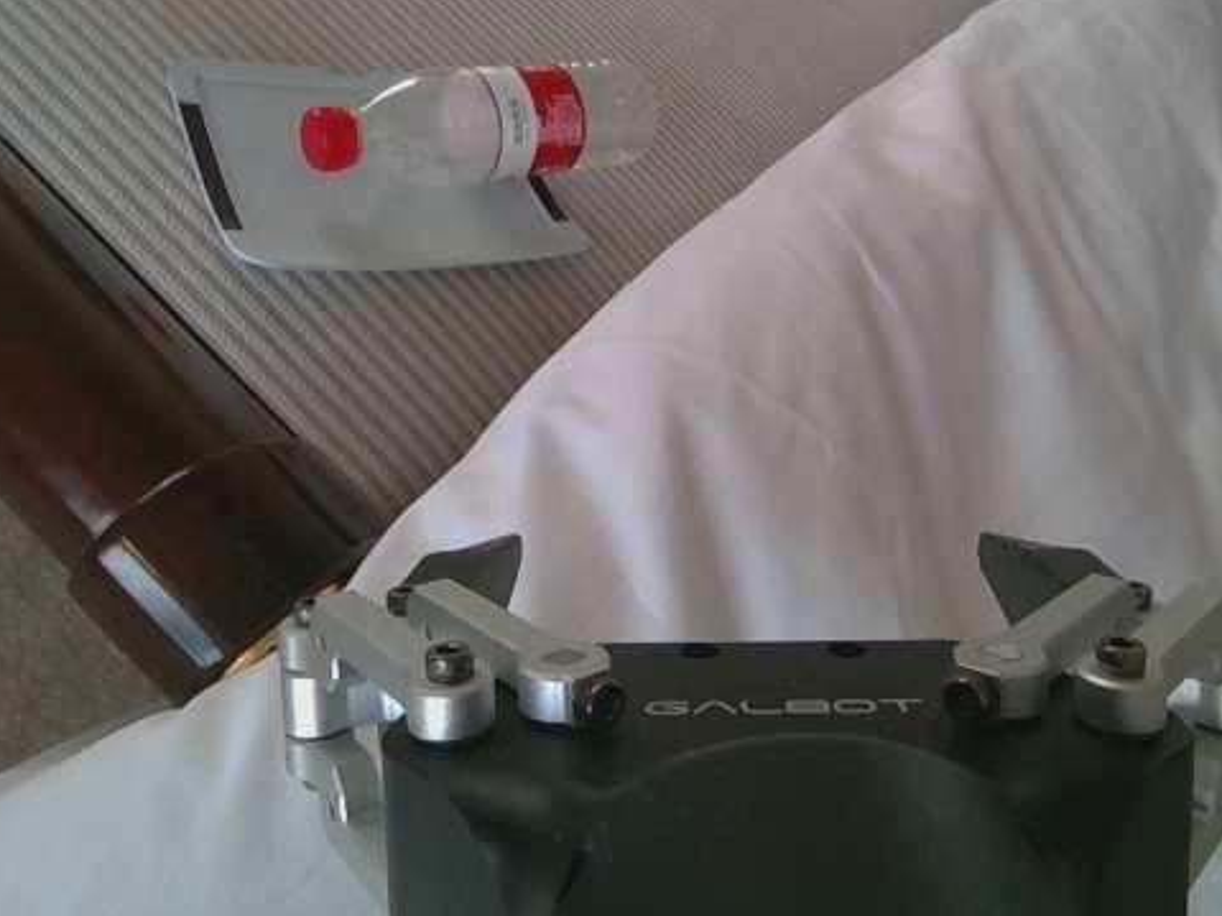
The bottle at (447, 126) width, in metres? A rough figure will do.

0.06 metres

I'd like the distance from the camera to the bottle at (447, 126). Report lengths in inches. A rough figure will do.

21 inches

